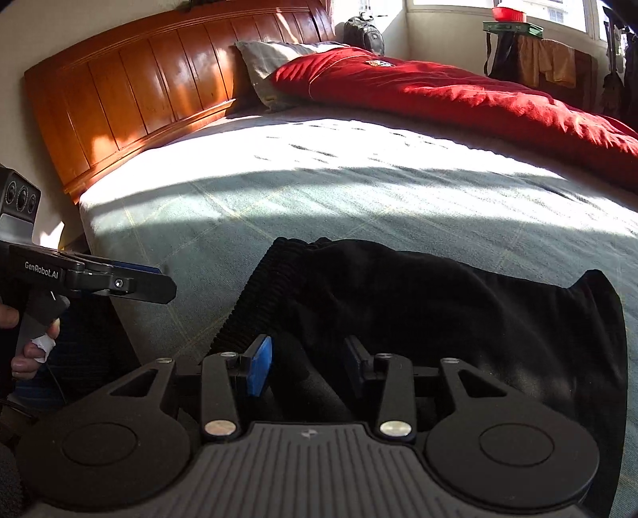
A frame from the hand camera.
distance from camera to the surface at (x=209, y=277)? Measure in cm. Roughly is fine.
roughly 32 cm
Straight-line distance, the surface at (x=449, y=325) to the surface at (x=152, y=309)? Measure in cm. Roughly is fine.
roughly 30 cm
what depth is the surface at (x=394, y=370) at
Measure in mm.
roughly 85 mm
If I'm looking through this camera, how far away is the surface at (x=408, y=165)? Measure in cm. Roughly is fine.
roughly 48 cm
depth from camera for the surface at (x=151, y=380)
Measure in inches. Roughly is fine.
roughly 3 in
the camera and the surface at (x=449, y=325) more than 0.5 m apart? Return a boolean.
false
